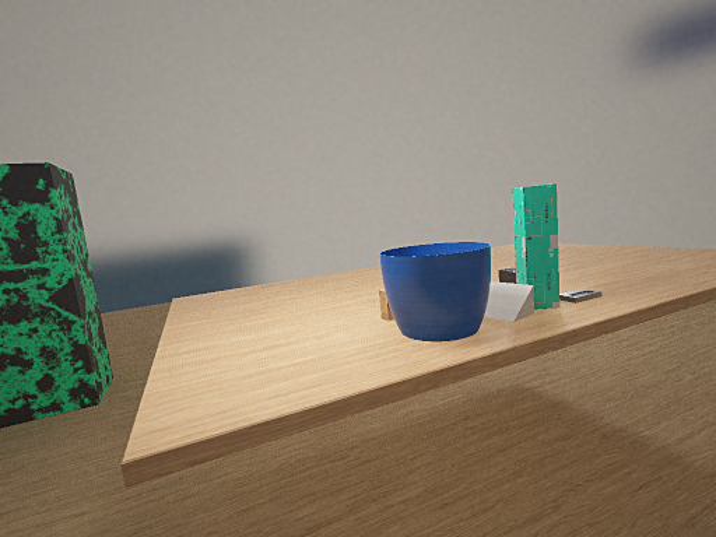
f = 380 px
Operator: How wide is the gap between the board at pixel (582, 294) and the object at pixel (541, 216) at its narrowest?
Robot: 0.023 m
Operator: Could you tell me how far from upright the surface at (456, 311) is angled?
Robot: 13°
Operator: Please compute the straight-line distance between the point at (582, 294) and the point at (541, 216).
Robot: 0.221 m
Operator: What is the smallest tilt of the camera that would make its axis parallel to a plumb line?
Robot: 82°
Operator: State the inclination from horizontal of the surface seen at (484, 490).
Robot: 0°
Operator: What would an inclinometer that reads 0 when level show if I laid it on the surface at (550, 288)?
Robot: 90°
